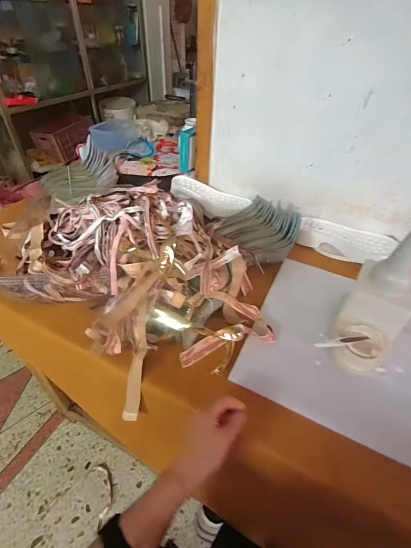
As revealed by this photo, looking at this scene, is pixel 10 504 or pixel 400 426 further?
pixel 10 504

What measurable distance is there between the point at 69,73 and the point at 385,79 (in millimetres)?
2214

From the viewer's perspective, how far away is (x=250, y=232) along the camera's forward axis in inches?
28.29

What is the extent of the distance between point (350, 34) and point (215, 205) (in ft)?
1.49

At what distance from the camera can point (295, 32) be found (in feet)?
1.94

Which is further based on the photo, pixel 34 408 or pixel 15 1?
pixel 15 1

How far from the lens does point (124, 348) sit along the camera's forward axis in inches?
20.65

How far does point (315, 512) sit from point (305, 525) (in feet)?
0.08

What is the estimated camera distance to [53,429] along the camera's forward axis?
1043 millimetres

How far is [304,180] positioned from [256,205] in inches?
5.46

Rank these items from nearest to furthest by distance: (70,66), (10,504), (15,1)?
(10,504) < (15,1) < (70,66)

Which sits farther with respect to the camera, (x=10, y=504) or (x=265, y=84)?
(x=10, y=504)

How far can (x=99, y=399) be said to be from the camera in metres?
0.55

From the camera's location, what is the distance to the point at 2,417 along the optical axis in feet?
3.47

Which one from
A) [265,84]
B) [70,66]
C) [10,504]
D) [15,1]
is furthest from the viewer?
[70,66]

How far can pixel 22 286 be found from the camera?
0.56m

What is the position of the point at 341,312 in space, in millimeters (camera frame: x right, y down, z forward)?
(259, 73, 541)

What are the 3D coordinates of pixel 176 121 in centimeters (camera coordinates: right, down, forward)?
(-12.6, -65.2, 120.3)

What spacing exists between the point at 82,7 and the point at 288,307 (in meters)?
2.67

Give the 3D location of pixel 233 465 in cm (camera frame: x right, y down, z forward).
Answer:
(4.6, 31.5, 46.4)

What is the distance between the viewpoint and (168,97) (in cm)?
142.3

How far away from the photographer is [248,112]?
73.2 centimetres

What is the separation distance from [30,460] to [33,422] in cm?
12.8
